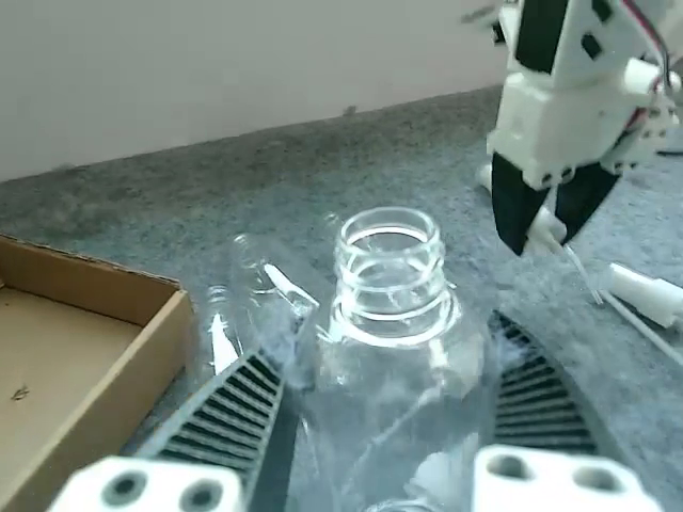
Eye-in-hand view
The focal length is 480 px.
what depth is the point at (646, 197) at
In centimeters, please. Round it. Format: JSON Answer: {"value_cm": 43}
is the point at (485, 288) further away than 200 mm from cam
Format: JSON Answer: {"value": true}
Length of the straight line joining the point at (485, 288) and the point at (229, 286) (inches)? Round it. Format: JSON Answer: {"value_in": 7}
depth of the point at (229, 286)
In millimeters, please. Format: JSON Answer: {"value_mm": 324}
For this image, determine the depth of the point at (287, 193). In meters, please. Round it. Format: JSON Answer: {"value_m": 0.43}
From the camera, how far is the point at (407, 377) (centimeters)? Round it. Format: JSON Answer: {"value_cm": 11}
